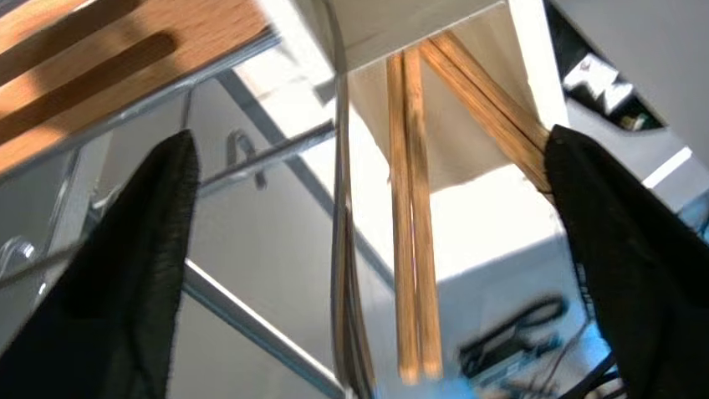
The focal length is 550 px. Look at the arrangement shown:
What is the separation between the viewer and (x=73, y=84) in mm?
176

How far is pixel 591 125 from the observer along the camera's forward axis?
69.6 cm

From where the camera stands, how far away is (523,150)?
0.220m

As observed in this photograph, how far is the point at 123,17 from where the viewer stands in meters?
0.162

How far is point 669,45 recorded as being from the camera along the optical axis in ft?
0.705

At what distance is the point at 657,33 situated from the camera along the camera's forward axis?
21.9cm

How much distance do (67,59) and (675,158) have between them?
2.469 feet

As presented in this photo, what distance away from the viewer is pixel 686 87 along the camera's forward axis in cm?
21.6

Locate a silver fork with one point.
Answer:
(343, 228)

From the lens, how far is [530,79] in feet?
0.681

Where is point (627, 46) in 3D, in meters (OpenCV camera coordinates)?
(0.124, -0.070, 0.247)

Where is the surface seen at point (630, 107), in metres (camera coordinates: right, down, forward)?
(0.343, -0.115, 0.680)

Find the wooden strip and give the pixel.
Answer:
(9, 63)
